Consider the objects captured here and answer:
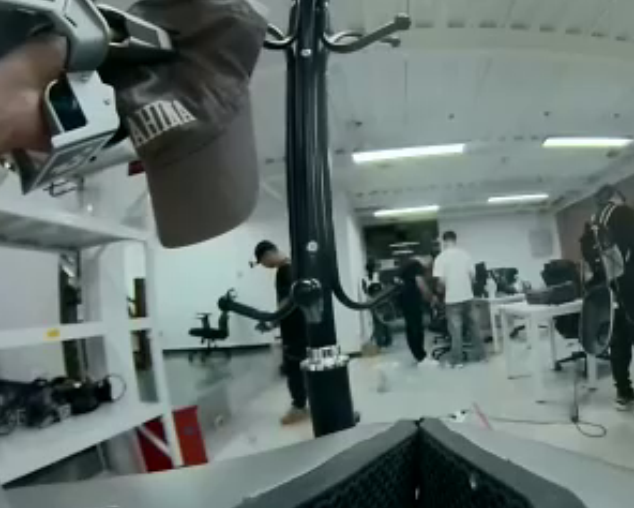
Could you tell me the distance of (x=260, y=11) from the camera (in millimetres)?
300

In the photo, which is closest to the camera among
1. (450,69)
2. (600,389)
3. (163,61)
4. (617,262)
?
(163,61)

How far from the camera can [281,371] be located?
4.37 m

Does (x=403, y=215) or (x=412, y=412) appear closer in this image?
(x=412, y=412)

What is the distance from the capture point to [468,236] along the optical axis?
424.1 cm

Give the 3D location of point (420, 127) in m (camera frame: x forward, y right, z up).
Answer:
(3.335, 1.093, 1.437)

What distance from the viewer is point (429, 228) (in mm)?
4415

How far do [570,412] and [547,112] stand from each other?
304.9 cm

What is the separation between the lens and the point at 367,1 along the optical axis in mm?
1768

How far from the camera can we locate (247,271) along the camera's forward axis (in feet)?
15.86

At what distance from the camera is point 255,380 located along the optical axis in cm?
412.0

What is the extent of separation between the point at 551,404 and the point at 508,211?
10.438 ft

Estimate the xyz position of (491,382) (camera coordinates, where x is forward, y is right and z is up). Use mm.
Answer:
(2549, 1575, -1228)

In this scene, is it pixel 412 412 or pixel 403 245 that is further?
pixel 403 245

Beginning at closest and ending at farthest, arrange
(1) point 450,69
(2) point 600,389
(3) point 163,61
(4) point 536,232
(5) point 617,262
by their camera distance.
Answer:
(3) point 163,61
(5) point 617,262
(2) point 600,389
(1) point 450,69
(4) point 536,232

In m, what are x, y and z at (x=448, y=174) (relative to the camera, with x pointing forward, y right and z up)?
(4.118, 1.769, 1.132)

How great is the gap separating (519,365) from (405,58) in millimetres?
3184

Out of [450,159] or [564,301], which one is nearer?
[564,301]

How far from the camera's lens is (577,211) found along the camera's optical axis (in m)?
3.62

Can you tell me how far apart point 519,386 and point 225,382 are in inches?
133.48

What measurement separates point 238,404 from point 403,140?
3.47 metres

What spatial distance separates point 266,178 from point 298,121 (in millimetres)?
4193

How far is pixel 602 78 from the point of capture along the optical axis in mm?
1962
